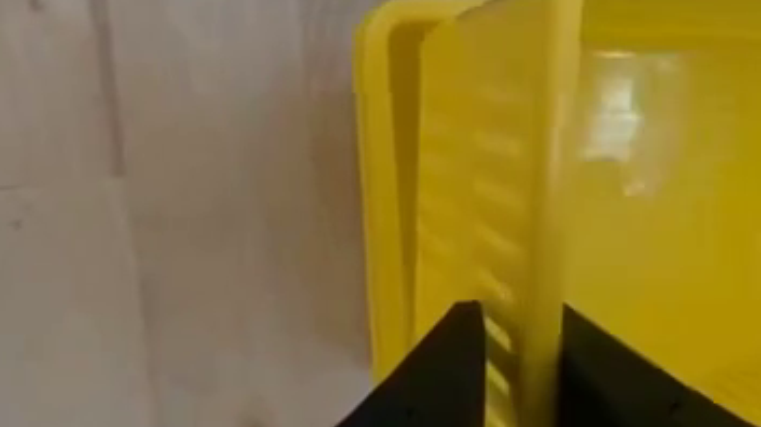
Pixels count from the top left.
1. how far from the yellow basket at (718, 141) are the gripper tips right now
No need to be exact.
4 in
